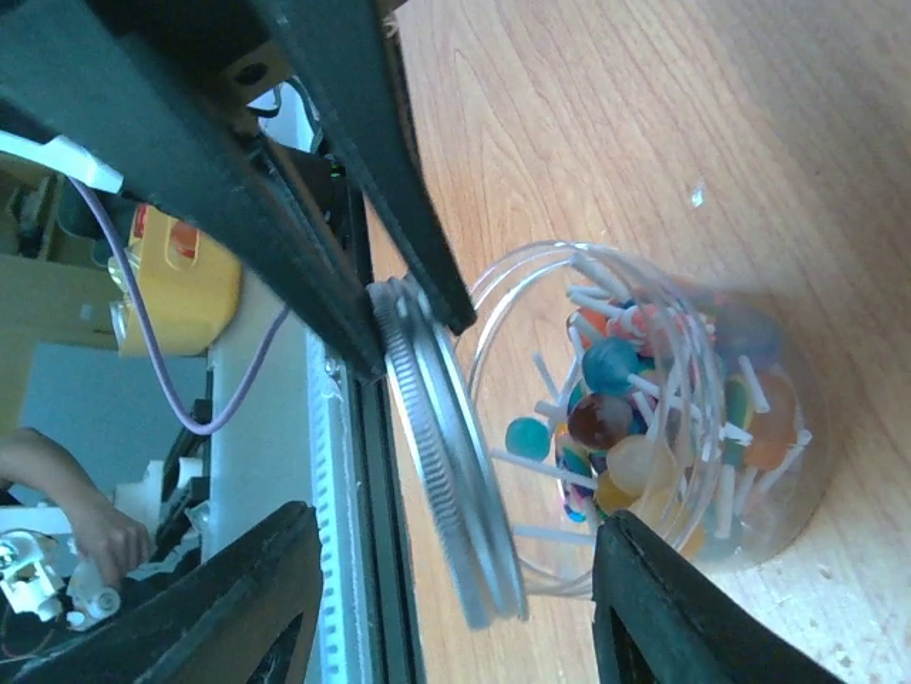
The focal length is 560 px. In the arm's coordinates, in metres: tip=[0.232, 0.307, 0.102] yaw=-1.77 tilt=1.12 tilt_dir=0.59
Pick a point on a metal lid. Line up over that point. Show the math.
Metal lid: at (447, 445)
Going straight down, the gripper lands at: (462, 538)
Error right in the image ≈ 0.004 m
Error up in the image ≈ 0.015 m
Image right, in the arm's axes = (cos(yaw), sin(yaw)) = (cos(-1.77), sin(-1.77)) = (-0.198, -0.980)
Image up, in the arm's axes = (-sin(yaw), cos(yaw)) = (0.980, -0.198)
Move = error right × image right + error up × image up = 0.004 × (-0.198, -0.980) + 0.015 × (0.980, -0.198) = (0.014, -0.007) m
New position = tip + move = (0.232, 0.307) + (0.014, -0.007) = (0.246, 0.300) m
Distance to move = √(0.014² + (-0.007)²) = 0.016 m
Lined up to begin with (within 0.02 m)? 0.016 < 0.02, so yes
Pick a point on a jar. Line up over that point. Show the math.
Jar: at (634, 388)
Going straight down, the gripper lands at: (462, 538)
Error right in the image ≈ 0.007 m
Error up in the image ≈ 0.029 m
Image right, in the arm's axes = (cos(yaw), sin(yaw)) = (cos(-1.77), sin(-1.77)) = (-0.198, -0.980)
Image up, in the arm's axes = (-sin(yaw), cos(yaw)) = (0.980, -0.198)
Move = error right × image right + error up × image up = 0.007 × (-0.198, -0.980) + 0.029 × (0.980, -0.198) = (0.027, -0.013) m
New position = tip + move = (0.232, 0.307) + (0.027, -0.013) = (0.259, 0.294) m
Distance to move = √(0.027² + (-0.013)²) = 0.030 m
Lined up to begin with (within 0.02 m)? 0.030 ≥ 0.02, so no
